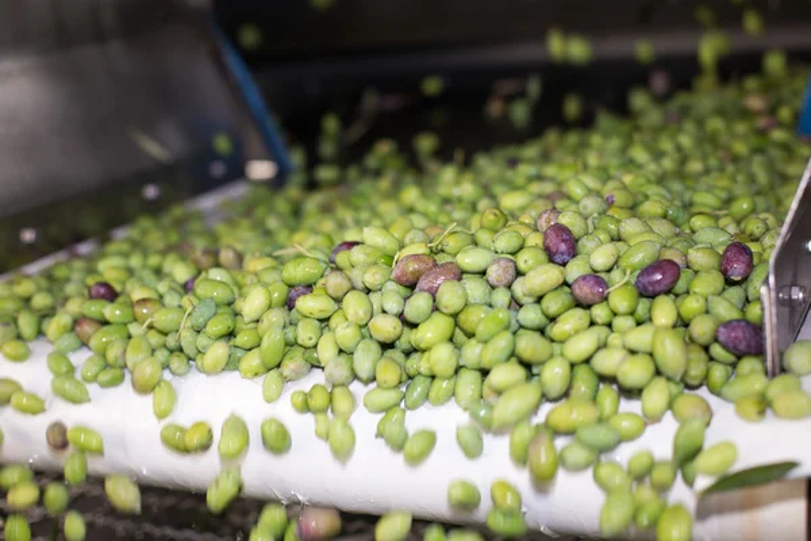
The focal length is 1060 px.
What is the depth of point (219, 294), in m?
0.552
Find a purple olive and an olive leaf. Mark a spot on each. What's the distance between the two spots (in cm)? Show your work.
Purple olive: pixel (658, 277), depth ≈ 48.0 cm
Olive leaf: pixel (750, 478), depth ≈ 42.7 cm
Offset in the image plane ≈ 8.4 cm
Depth offset = 48.0 − 42.7 = 5.3 cm
Straight-line distance = √(offset in the image plane² + depth offset²) = √(8.4² + 5.3²) = 9.9 cm
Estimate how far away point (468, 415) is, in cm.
48.1
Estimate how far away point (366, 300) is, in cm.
51.0
